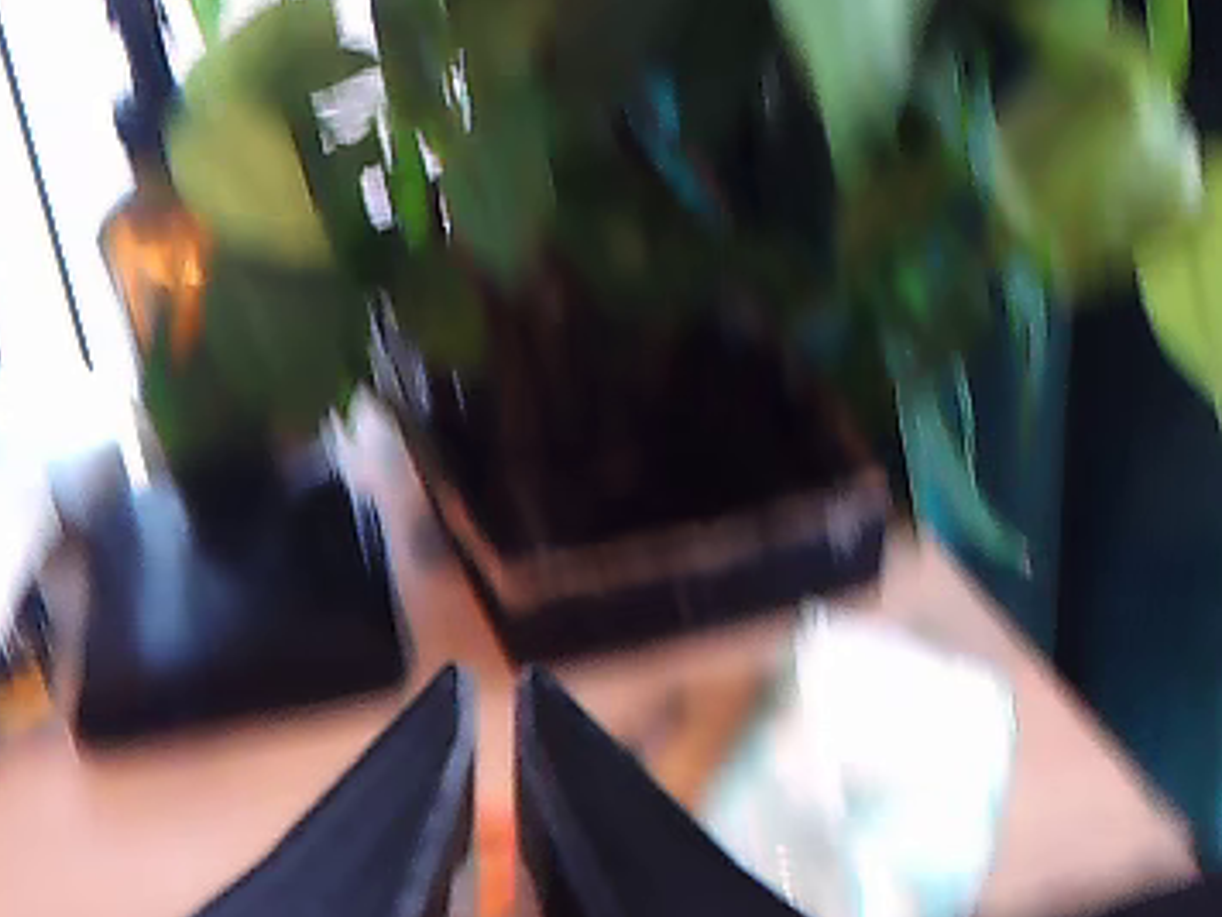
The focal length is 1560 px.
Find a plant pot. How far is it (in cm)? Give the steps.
Pixel: (701, 547)
Edges: (426, 492), (888, 526)
Size in pixels = √((888 − 426)² + (526 − 492)²) = 463 px
Real size ≈ 13.7 cm
Distance from the camera = focal length × real size / size in pixels = 1560 × 13.7 / 463 = 46.2 cm
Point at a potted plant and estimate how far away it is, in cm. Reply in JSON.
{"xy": [746, 66], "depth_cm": 37.4}
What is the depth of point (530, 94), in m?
0.36
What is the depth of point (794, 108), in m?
0.41
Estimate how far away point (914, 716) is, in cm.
40.6
